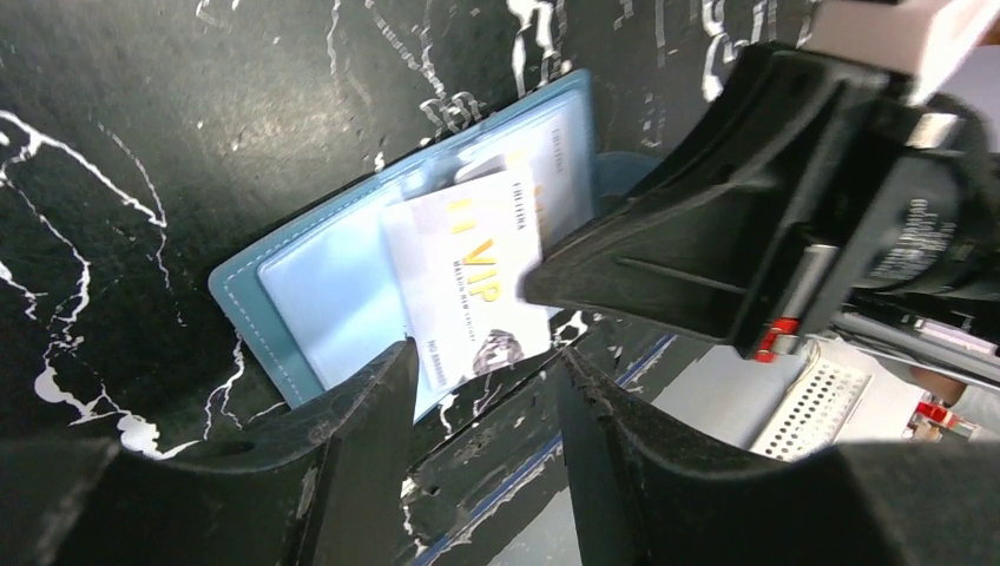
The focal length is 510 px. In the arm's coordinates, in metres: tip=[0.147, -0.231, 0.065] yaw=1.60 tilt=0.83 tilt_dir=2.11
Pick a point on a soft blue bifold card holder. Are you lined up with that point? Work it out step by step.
Soft blue bifold card holder: pixel (307, 294)
Where the gripper would land if it went straight down: (394, 292)
Error right in the image ~ -0.030 m
Error up in the image ~ 0.010 m
Image right, in the arm's axes = (cos(yaw), sin(yaw)) = (cos(1.60), sin(1.60)) = (-0.029, 1.000)
Image up, in the arm's axes = (-sin(yaw), cos(yaw)) = (-1.000, -0.029)
Move = error right * image right + error up * image up = -0.030 * (-0.029, 1.000) + 0.010 * (-1.000, -0.029) = (-0.009, -0.030) m
Goal = tip + move = (0.147, -0.231) + (-0.009, -0.030) = (0.138, -0.261) m
Length of the move = sqrt((-0.009)**2 + (-0.030)**2) = 0.031 m
Lined up (within 0.02 m)? 0.031 >= 0.02, so no
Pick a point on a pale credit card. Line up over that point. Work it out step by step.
Pale credit card: pixel (464, 238)
Where the gripper would land if it went straight down: (394, 292)
Error right in the image ~ 0.024 m
Error up in the image ~ 0.016 m
Image right, in the arm's axes = (cos(yaw), sin(yaw)) = (cos(1.60), sin(1.60)) = (-0.029, 1.000)
Image up, in the arm's axes = (-sin(yaw), cos(yaw)) = (-1.000, -0.029)
Move = error right * image right + error up * image up = 0.024 * (-0.029, 1.000) + 0.016 * (-1.000, -0.029) = (-0.017, 0.024) m
Goal = tip + move = (0.147, -0.231) + (-0.017, 0.024) = (0.130, -0.207) m
Length of the move = sqrt((-0.017)**2 + 0.024**2) = 0.029 m
Lined up to begin with (within 0.02 m)? 0.029 >= 0.02, so no
